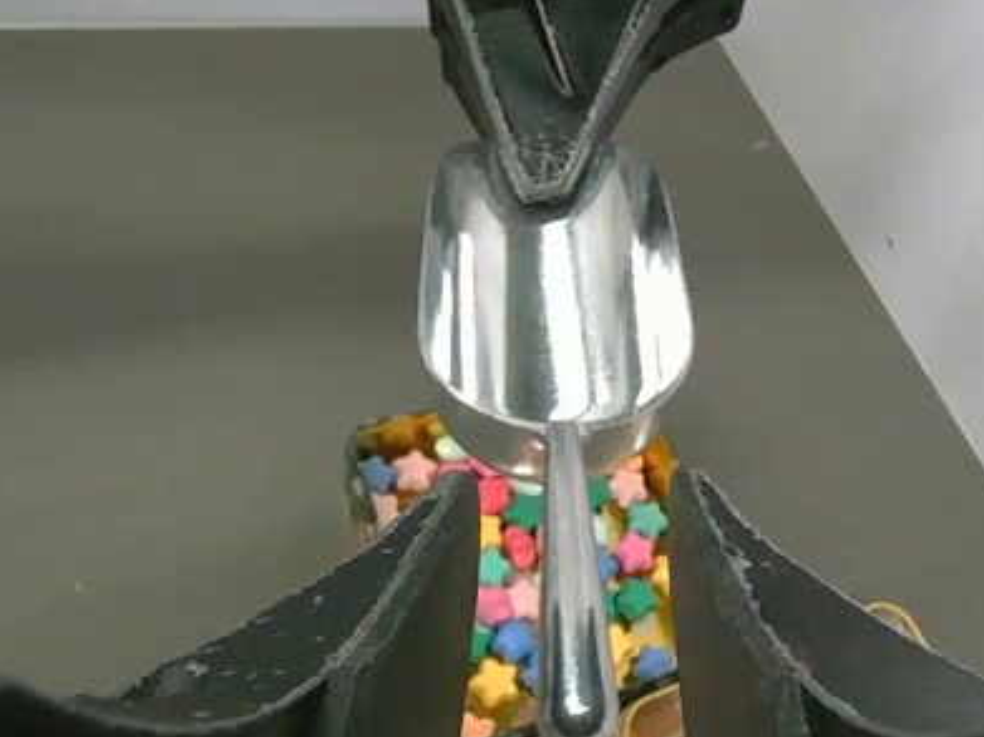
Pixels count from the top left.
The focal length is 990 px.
### How far into the scene is the metal scoop at (557, 328), counting from the camera (inches)? Just the number.
8.4

### Check whether the end effector's approach axis comes within 2 in of the metal scoop at (557, 328). Write 1 for yes and 0 for no.
1

